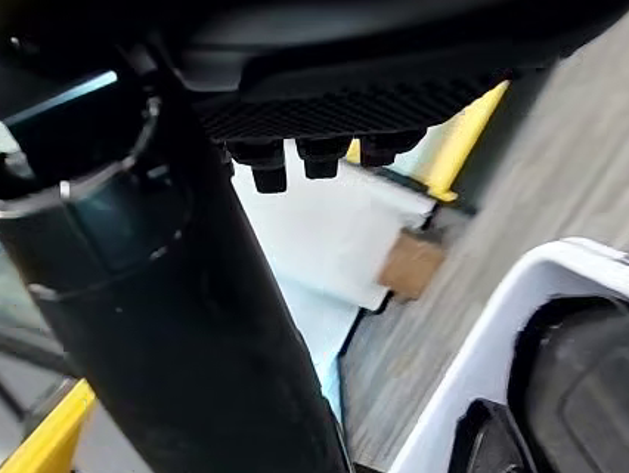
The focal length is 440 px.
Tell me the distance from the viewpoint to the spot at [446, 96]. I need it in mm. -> 66
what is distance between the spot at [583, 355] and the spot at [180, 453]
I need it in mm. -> 363
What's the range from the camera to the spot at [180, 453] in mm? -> 65
